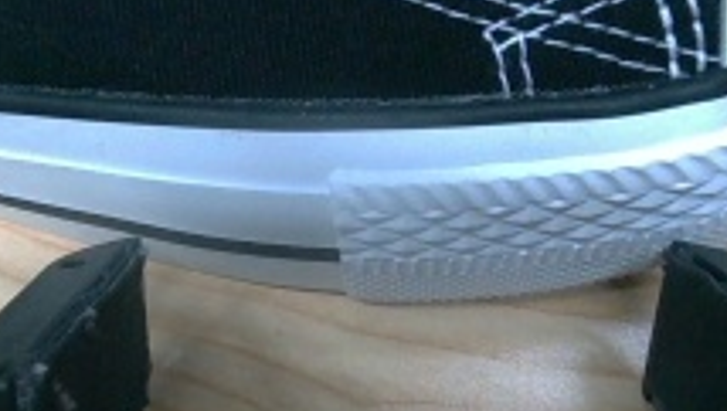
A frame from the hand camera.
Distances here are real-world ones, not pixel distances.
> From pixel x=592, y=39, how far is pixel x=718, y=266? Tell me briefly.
Roughly 3.0 centimetres.
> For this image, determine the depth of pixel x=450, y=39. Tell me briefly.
Close to 8.8 centimetres.
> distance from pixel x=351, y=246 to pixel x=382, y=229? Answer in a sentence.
That's roughly 0.5 centimetres.
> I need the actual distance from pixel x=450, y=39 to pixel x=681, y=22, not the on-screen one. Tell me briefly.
~2.8 centimetres
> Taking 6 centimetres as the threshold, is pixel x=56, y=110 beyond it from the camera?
Yes.
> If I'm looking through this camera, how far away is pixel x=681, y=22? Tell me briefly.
9.2 centimetres or so.
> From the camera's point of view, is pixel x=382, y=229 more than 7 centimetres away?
Yes.
